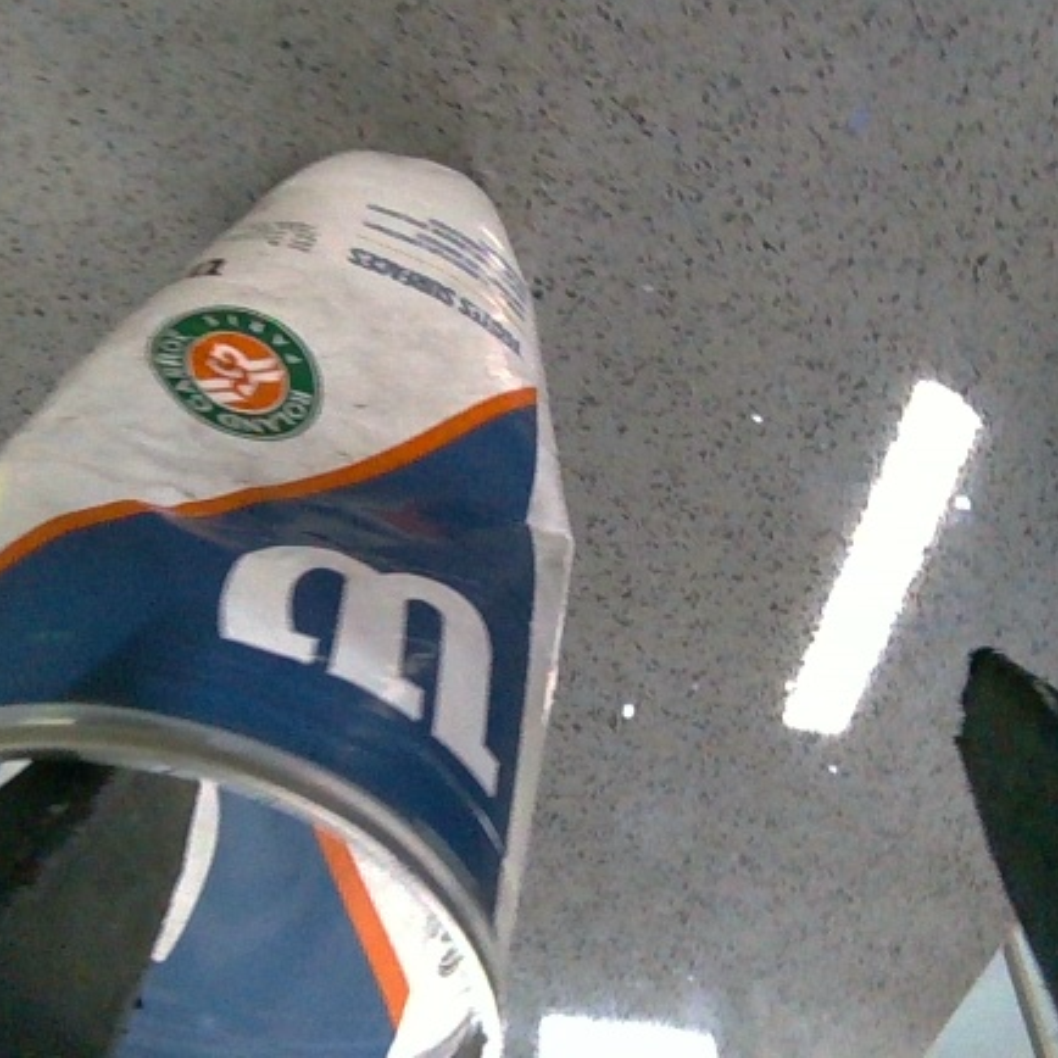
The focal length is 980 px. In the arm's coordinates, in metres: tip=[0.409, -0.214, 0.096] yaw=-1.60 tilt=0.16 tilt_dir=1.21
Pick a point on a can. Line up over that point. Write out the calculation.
Can: at (281, 695)
Going straight down, the gripper lands at: (617, 259)
Error right in the picture ≈ -0.025 m
Error up in the picture ≈ 0.009 m (as if seen from straight overhead; perspective puts the point's pixel below the landing spot)
Picture right, in the arm's axes = (cos(yaw), sin(yaw)) = (cos(-1.60), sin(-1.60)) = (-0.029, -1.000)
Picture up, in the arm's axes = (-sin(yaw), cos(yaw)) = (1.000, -0.029)
Move = error right * picture right + error up * picture up = -0.025 * (-0.029, -1.000) + 0.009 * (1.000, -0.029) = (0.010, 0.025) m
Goal = tip + move = (0.409, -0.214) + (0.010, 0.025) = (0.419, -0.189) m
Length of the move = sqrt(0.010^2 + 0.025^2) = 0.027 m
Already lined up (within 0.02 m)? 0.027 >= 0.02, so no
